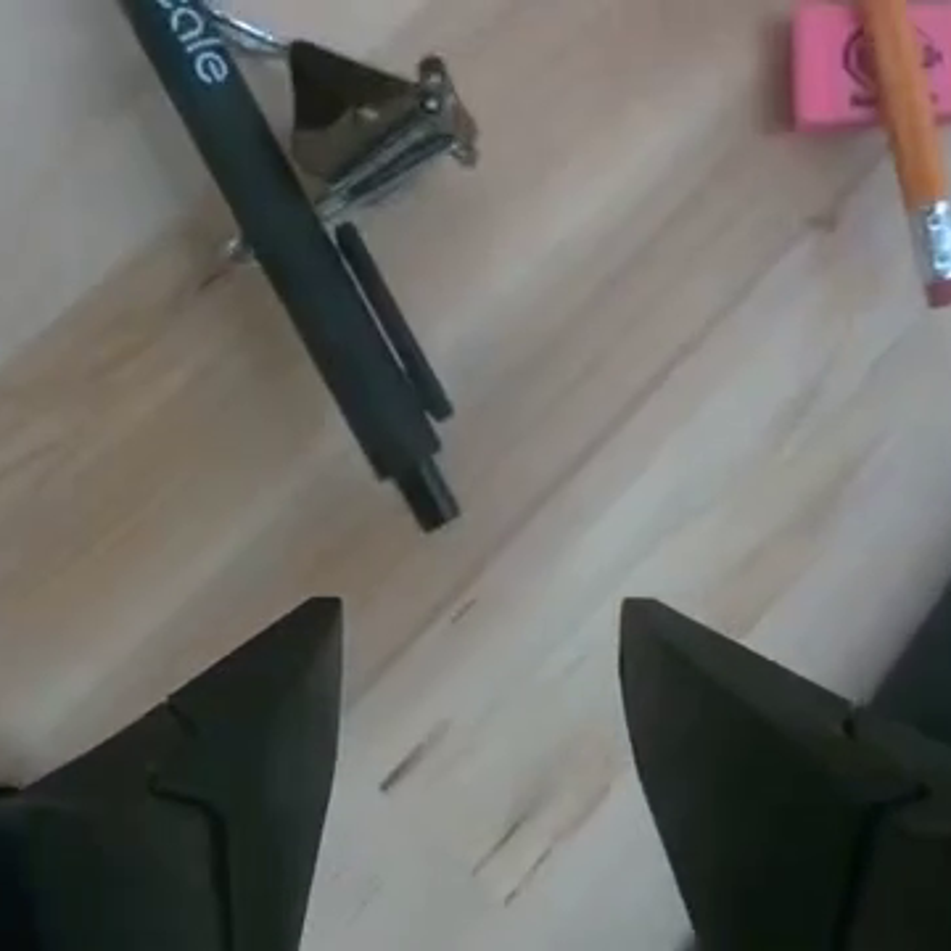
(1) In a horizontally flipped copy of this photo, is the pink eraser at (828, 72) to the left or right of the small clip at (376, 128)?
Solution: left
(2) Sweeping your eyes left to right across the picture, which one do you see second, the small clip at (376, 128) or the pink eraser at (828, 72)?
Solution: the pink eraser
(3) Suppose a depth sensor's output is colored so far things are bright and near things are dark. Which of the small clip at (376, 128) or the pink eraser at (828, 72) shows up darker?
Solution: the small clip
(4) Would `dist(the pink eraser at (828, 72)) < dist(the small clip at (376, 128))` evaluate to true, with dist measured from the camera?
Solution: no
